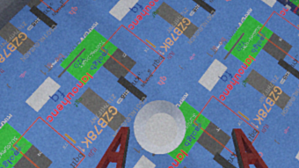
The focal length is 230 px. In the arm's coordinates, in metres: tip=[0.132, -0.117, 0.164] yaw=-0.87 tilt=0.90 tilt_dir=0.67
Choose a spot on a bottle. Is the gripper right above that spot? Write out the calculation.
Bottle: pixel (159, 126)
Going straight down, the gripper lands at: (170, 123)
Gap right in the image ≈ -0.010 m
Gap up in the image ≈ -0.003 m
Image right, in the arm's axes = (cos(yaw), sin(yaw)) = (cos(-0.87), sin(-0.87)) = (0.645, -0.764)
Image up, in the arm's axes = (-sin(yaw), cos(yaw)) = (0.764, 0.645)
Move = gap right × image right + gap up × image up = -0.010 × (0.645, -0.764) + (-0.003) × (0.764, 0.645) = (-0.009, 0.006) m
Goal = tip + move = (0.132, -0.117) + (-0.009, 0.006) = (0.123, -0.111) m
Distance to move = √((-0.009)² + 0.006²) = 0.011 m
Lined up (within 0.02 m)? 0.011 < 0.02, so yes
